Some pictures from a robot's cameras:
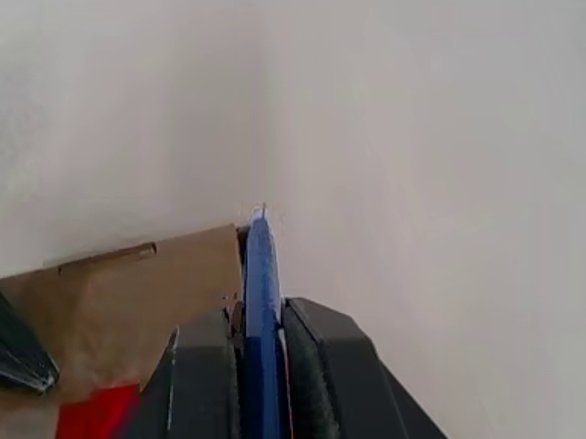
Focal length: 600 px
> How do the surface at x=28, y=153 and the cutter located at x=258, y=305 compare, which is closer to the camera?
Looking at the surface at x=28, y=153 and the cutter located at x=258, y=305, what sits nearer the lens is the cutter located at x=258, y=305.
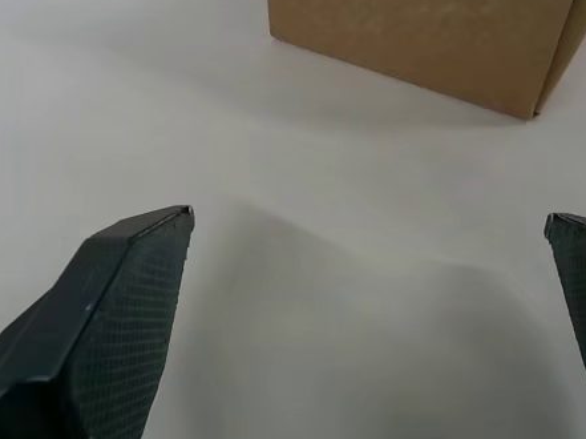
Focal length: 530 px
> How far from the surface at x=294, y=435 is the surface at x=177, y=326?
A string stretched from the surface at x=177, y=326 to the surface at x=294, y=435 would measure 31 millimeters.
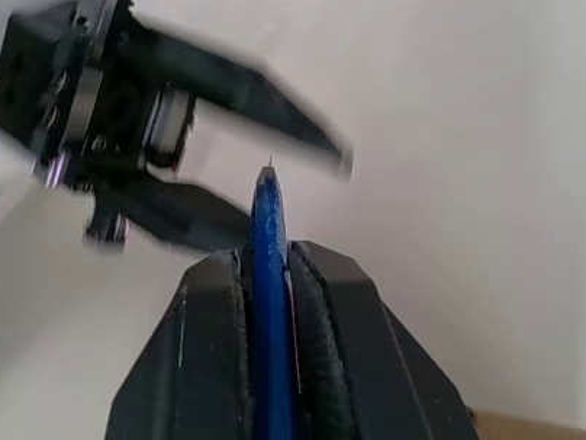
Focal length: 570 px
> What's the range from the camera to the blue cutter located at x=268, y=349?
Seen from the camera, the blue cutter located at x=268, y=349 lies at a depth of 73 millimeters.
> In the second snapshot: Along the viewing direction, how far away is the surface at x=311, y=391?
The distance from the camera to the surface at x=311, y=391 comes out to 96 millimeters.
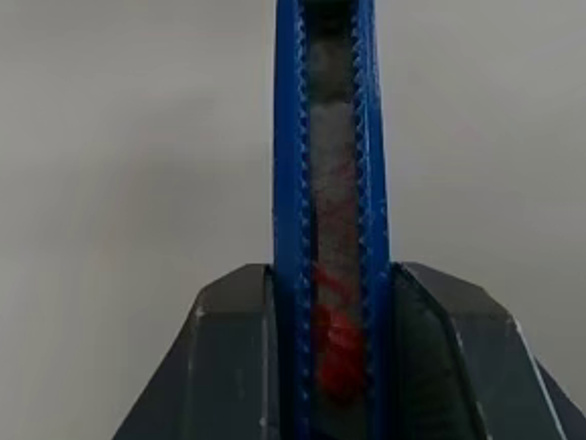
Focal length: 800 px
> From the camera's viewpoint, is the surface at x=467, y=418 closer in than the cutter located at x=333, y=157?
yes
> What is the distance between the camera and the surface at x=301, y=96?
The camera is separated from the surface at x=301, y=96 by 105 millimeters.
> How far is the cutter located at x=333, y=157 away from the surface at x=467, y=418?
The distance of the cutter located at x=333, y=157 from the surface at x=467, y=418 is about 42 millimeters.
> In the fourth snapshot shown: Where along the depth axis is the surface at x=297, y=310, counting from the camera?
The scene depth at the surface at x=297, y=310 is 86 millimeters.
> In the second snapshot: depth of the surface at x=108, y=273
The z-distance from the camera to the surface at x=108, y=273 is 69 millimeters.
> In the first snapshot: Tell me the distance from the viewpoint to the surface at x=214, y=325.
The scene depth at the surface at x=214, y=325 is 85 millimeters.
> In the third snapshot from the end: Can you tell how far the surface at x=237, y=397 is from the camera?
The surface at x=237, y=397 lies at roughly 95 millimeters from the camera.
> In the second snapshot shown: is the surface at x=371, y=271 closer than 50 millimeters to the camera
no
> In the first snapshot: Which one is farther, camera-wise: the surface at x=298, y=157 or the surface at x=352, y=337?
Comparing the surface at x=298, y=157 with the surface at x=352, y=337, the object at greater depth is the surface at x=298, y=157.
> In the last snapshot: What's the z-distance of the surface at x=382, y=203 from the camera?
The surface at x=382, y=203 is at a depth of 95 millimeters.
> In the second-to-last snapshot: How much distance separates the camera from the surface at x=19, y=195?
In camera coordinates, the surface at x=19, y=195 has a depth of 284 millimeters.
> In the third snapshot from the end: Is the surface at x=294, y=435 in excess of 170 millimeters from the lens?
no
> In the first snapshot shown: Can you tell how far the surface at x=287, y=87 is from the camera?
Along the camera's viewing axis, the surface at x=287, y=87 is 319 millimeters out.
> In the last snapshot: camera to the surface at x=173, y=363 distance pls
Measured from the camera, the surface at x=173, y=363 is 71 millimeters away.
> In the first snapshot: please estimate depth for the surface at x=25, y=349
As far as I can tell, the surface at x=25, y=349 is 162 millimeters from the camera.
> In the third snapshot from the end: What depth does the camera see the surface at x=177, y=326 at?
Along the camera's viewing axis, the surface at x=177, y=326 is 104 millimeters out.
